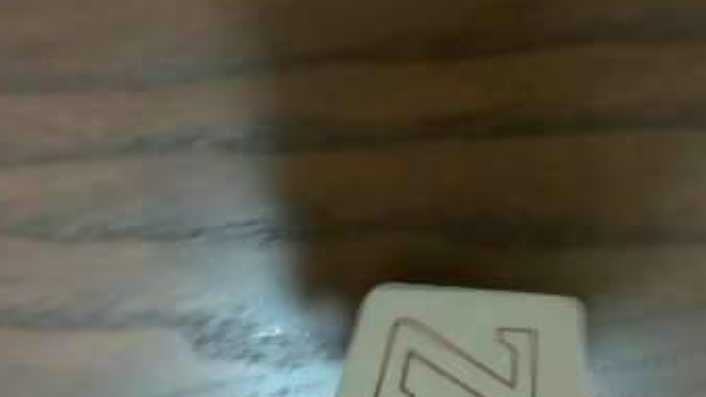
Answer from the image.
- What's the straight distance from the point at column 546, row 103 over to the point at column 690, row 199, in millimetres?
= 26
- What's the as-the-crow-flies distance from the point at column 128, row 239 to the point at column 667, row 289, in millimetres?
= 82
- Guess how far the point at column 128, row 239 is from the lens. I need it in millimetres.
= 108
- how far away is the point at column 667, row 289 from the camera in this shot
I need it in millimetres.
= 99
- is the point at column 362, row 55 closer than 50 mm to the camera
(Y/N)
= N
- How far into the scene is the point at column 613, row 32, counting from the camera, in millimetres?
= 89
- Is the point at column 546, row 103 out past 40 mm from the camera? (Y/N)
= Y
